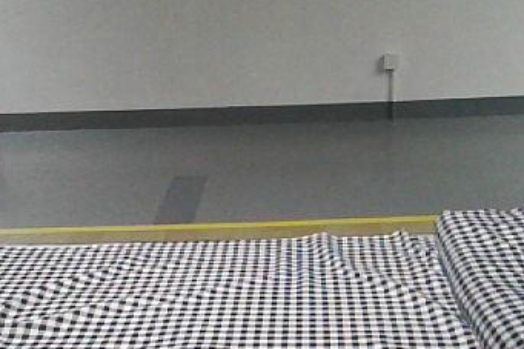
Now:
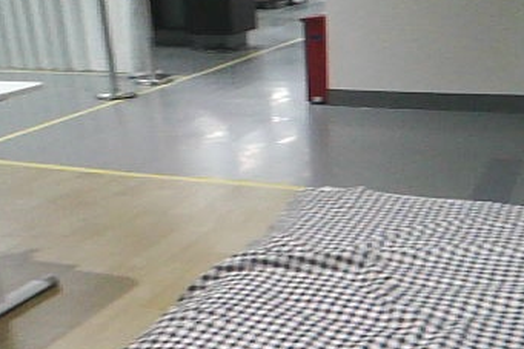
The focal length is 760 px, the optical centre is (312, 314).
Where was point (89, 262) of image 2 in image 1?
out of view
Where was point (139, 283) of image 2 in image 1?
out of view
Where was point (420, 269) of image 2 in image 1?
[48, 343]
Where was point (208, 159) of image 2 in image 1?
out of view
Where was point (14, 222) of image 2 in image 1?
out of view
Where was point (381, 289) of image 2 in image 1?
out of view
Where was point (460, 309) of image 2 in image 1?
out of view
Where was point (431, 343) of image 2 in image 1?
out of view
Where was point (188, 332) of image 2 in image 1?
out of view
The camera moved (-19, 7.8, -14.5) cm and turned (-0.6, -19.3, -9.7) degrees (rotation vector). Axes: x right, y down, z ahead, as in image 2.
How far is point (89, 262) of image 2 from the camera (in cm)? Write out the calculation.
In image 1: out of view, so can't triangulate
Estimated depth ≈ 281.6 cm
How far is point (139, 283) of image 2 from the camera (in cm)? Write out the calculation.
In image 1: out of view, so can't triangulate
Estimated depth ≈ 261.5 cm
